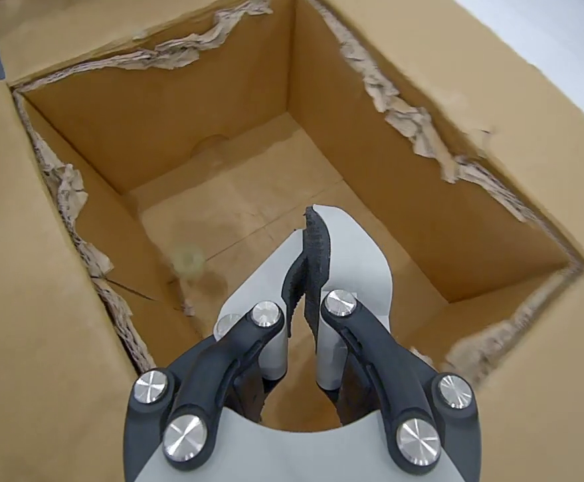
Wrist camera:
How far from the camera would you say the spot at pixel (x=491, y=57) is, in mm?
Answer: 231 millimetres
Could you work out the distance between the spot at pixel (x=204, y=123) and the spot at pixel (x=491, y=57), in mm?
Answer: 271 millimetres
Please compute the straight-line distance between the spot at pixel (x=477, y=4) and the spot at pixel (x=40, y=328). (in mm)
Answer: 2064 millimetres
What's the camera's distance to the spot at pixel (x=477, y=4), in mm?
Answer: 1453 millimetres
